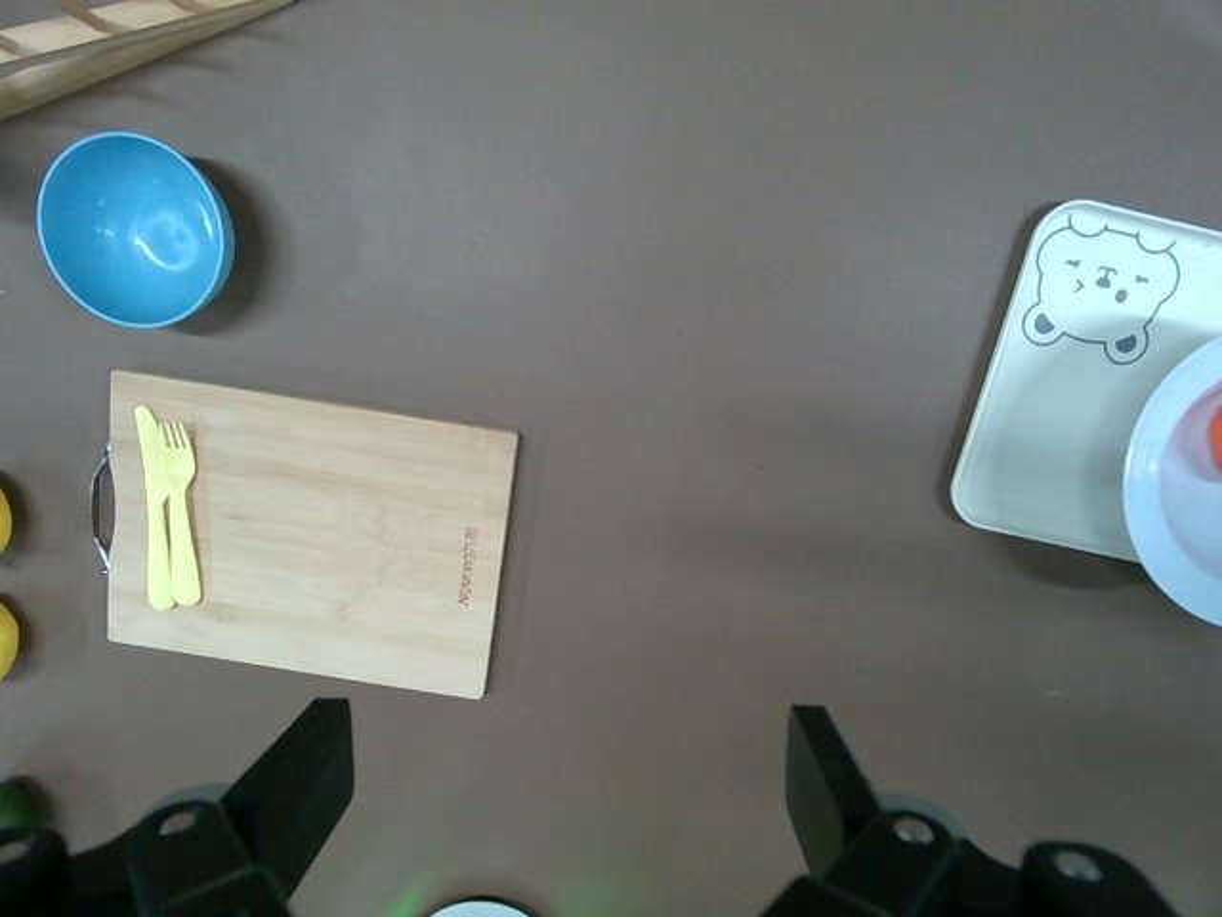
To place the wooden cutting board @ x=350, y=524 at the tray @ x=1117, y=297, the robot would have to move it horizontally to the right in the image.
From the camera's view, relative to the wooden cutting board @ x=350, y=524, the plate @ x=1173, y=478 is on the right.
The plate @ x=1173, y=478 is the target; the vertical direction the tray @ x=1117, y=297 needs to travel in the image is down.
